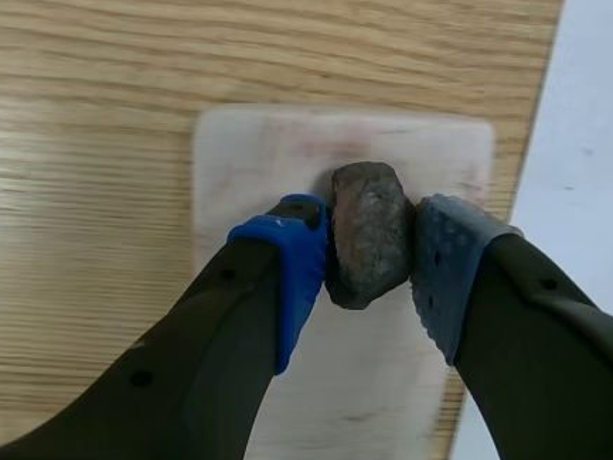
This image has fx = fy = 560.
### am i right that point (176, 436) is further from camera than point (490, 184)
no

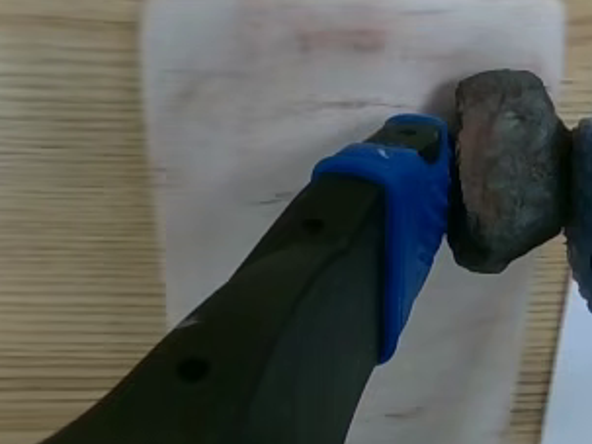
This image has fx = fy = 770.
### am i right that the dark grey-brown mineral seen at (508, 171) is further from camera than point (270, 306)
yes

